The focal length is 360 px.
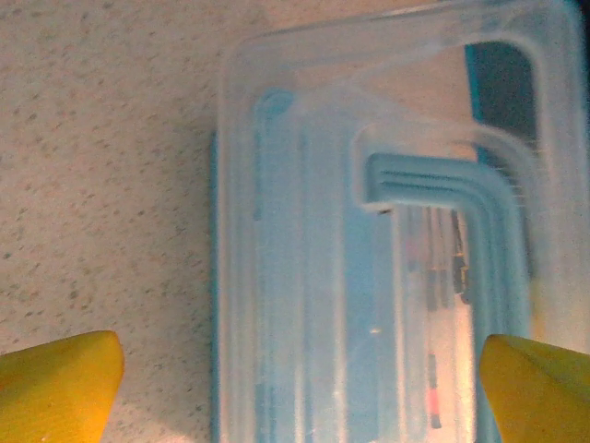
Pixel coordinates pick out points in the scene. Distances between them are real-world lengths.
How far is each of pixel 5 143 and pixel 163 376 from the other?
167 mm

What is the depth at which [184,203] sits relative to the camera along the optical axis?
0.844 feet

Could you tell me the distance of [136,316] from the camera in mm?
230

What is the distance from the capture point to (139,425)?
0.226m

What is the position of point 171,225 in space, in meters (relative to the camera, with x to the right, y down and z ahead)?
(-0.086, 0.003, 0.250)

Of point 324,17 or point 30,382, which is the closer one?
point 30,382

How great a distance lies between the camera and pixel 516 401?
79 mm

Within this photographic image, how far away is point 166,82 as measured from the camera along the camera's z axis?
254 millimetres

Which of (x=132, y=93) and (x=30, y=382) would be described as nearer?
(x=30, y=382)

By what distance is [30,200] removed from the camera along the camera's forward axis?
0.196 m

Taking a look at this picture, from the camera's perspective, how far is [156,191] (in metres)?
0.244

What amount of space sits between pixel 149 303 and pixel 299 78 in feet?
0.787

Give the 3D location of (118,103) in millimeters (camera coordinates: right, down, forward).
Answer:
(-114, -76, 231)

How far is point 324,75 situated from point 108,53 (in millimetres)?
211

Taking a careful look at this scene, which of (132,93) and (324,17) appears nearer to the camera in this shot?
(132,93)

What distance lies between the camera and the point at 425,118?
1.688 ft

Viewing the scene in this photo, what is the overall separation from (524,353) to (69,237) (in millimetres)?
224
